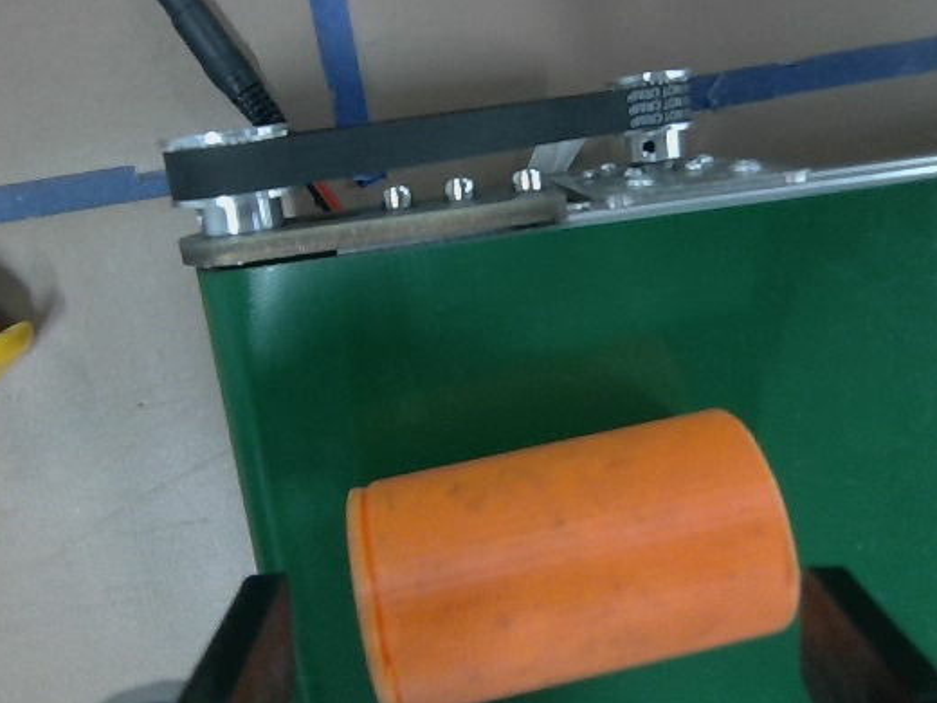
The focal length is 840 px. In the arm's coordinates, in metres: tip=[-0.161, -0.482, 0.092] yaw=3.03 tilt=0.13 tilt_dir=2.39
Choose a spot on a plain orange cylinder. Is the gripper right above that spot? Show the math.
Plain orange cylinder: pixel (566, 561)
Where the gripper would land: (538, 589)
Gap right in the picture ≈ 0.005 m
Gap up in the picture ≈ 0.009 m
Picture right, in the arm's axes = (cos(yaw), sin(yaw)) = (cos(3.03), sin(3.03)) = (-0.994, 0.111)
Picture up, in the arm's axes = (-sin(yaw), cos(yaw)) = (-0.111, -0.994)
Move = gap right × picture right + gap up × picture up = 0.005 × (-0.994, 0.111) + 0.009 × (-0.111, -0.994) = (-0.006, -0.008) m
Target = tip + move = (-0.161, -0.482) + (-0.006, -0.008) = (-0.167, -0.490) m
Length of the move = √((-0.006)² + (-0.008)²) = 0.010 m
Lined up (within 0.02 m)? 0.010 < 0.02, so yes
